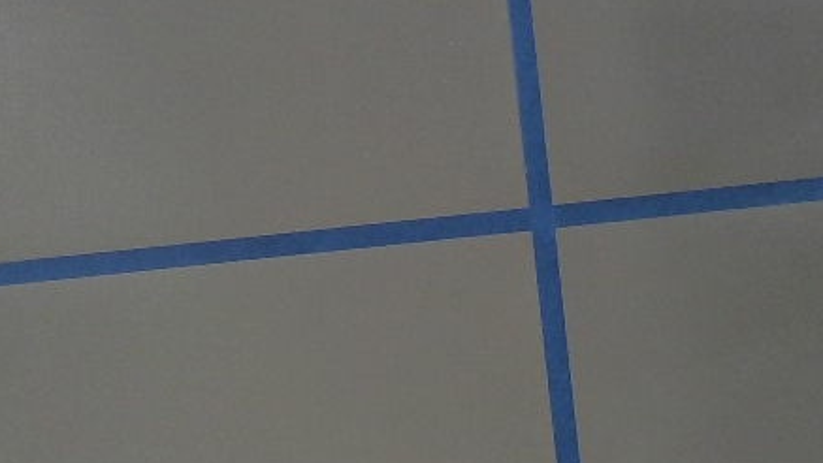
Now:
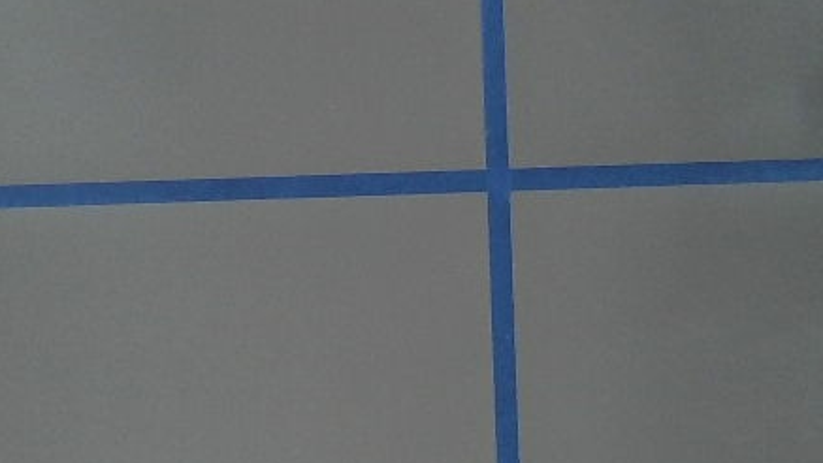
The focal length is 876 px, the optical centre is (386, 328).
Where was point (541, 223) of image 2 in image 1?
[589, 257]
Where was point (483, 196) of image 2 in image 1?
[527, 235]
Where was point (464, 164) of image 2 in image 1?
[506, 204]
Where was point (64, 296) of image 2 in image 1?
[107, 367]
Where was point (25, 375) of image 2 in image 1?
[72, 451]
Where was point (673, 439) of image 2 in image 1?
out of view
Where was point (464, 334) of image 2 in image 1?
[518, 378]
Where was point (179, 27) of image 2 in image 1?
[205, 85]
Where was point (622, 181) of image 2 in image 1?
[670, 210]
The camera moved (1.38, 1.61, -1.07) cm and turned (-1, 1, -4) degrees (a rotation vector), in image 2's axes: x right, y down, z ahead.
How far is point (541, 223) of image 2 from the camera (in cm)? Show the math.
Match in image 1: (589, 257)
Lens distortion: small
With the camera's turn undone = (589, 257) rotated by (1, -1, 4) degrees = (578, 256)
Parallax in x = 578 − 541 = 37 px
Pixels from centre = 578 − 386 = 192 px
Depth = (focal length × move right − pixels from centre × move ahead) ÷ parallax = (876 × 1.38 − 192 × (-1.07)) ÷ 37 = (1208.88 − (-205.44)) ÷ 37 = 1414.32 ÷ 37 = 38.2 cm
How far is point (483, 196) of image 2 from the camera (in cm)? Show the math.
Match in image 1: (527, 235)
Lens distortion: small
With the camera's turn undone = (527, 235) rotated by (1, -1, 4) degrees = (518, 229)
Parallax in x = 518 − 483 = 35 px
Pixels from centre = 518 − 386 = 132 px
Depth = (focal length × move right − pixels from centre × move ahead) ÷ parallax = (876 × 1.38 − 132 × (-1.07)) ÷ 35 = (1208.88 − (-141.24)) ÷ 35 = 1350.12 ÷ 35 = 38.6 cm
